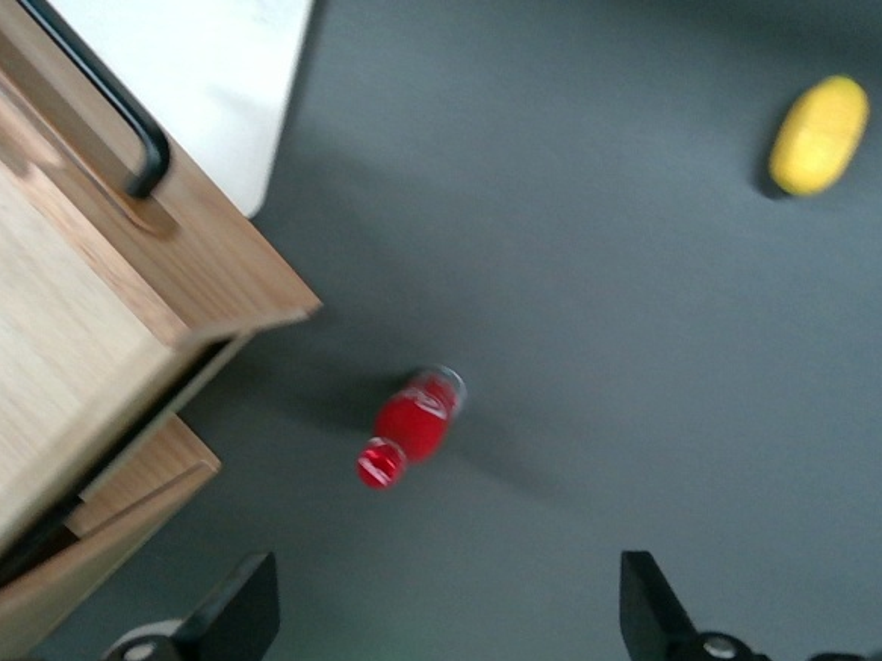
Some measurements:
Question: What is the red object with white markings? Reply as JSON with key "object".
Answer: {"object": "bottle"}

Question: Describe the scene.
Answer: A robot gripper looks down at a plain grey surface with a couple of small, brightly coloured items on it. Light wooden furniture with a black handle fills the left side, next to a white panel. The dark gripper fingers show along the bottom edge.

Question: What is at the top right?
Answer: a yellow oval object

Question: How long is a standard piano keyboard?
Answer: A standard 88-key piano keyboard is about 1.2 metres long.

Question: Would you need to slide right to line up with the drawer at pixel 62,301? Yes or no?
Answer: no

